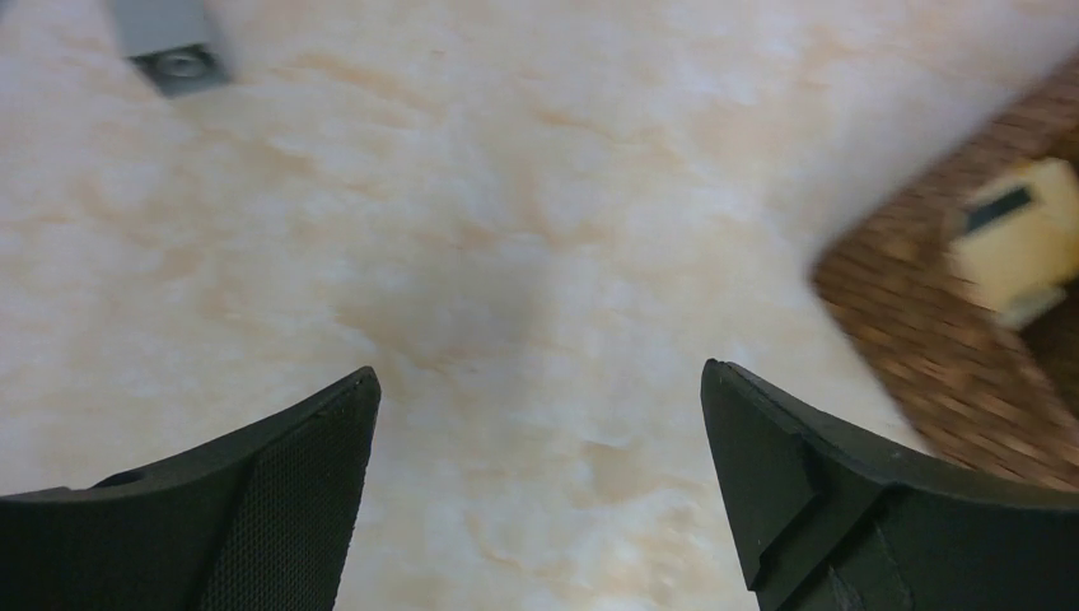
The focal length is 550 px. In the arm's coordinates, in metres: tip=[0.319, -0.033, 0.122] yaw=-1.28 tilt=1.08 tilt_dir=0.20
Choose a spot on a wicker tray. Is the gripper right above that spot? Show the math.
Wicker tray: at (965, 378)
Spot straight below the gripper: (508, 393)
Error right in the image ≈ 0.179 m
Error up in the image ≈ 0.005 m
Image right, in the arm's axes = (cos(yaw), sin(yaw)) = (cos(-1.28), sin(-1.28)) = (0.287, -0.958)
Image up, in the arm's axes = (-sin(yaw), cos(yaw)) = (0.958, 0.287)
Move = error right · image right + error up · image up = 0.179 · (0.287, -0.958) + 0.005 · (0.958, 0.287) = (0.056, -0.170) m
New position = tip + move = (0.319, -0.033) + (0.056, -0.170) = (0.375, -0.203) m
Distance to move = √(0.056² + (-0.170)²) = 0.179 m
Lined up (within 0.02 m)? 0.179 ≥ 0.02, so no
